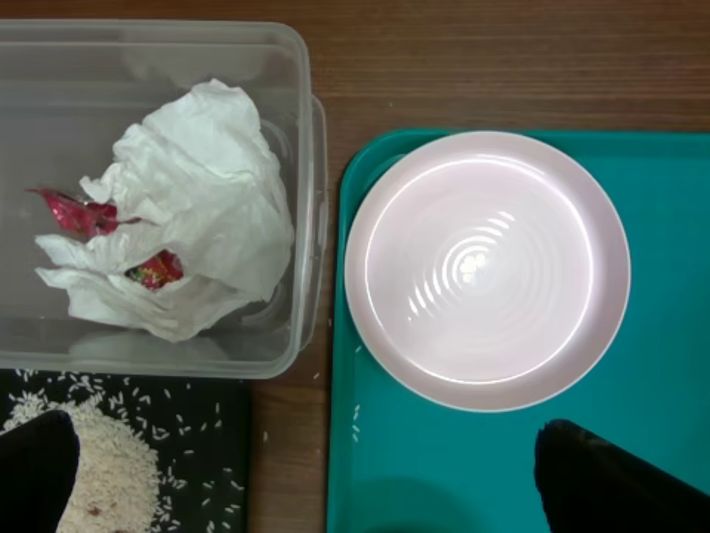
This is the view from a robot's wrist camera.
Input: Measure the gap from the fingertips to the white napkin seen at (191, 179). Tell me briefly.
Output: Approximately 26.0 cm.
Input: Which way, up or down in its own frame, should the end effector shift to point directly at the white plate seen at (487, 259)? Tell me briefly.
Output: You'd move down.
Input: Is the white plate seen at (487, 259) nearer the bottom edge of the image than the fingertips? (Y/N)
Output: N.
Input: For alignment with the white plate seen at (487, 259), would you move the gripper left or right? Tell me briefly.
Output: For the white plate, it's right.
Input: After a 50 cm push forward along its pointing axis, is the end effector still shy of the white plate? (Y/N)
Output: N
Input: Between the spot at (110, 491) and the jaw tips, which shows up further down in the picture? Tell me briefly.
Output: The spot at (110, 491) is further down in the picture.
